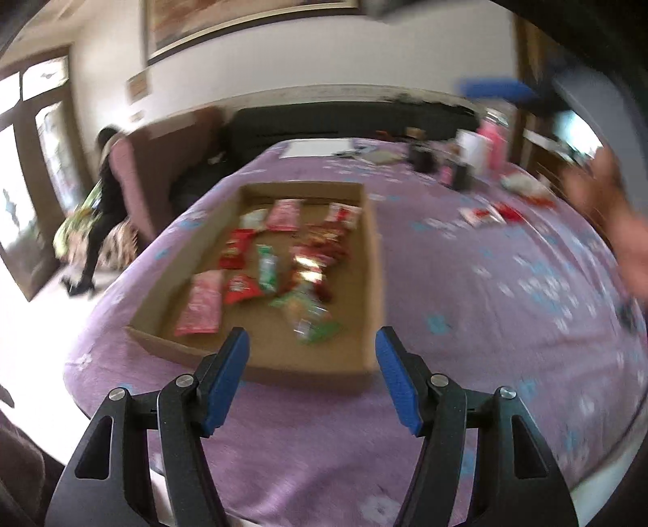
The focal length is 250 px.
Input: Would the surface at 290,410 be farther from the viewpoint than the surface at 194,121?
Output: no
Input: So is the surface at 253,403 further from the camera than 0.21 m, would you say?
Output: no
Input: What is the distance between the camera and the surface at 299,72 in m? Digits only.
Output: 1.395
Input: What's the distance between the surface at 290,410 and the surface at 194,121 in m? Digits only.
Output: 1.749
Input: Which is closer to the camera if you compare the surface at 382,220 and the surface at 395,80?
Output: surface at 382,220
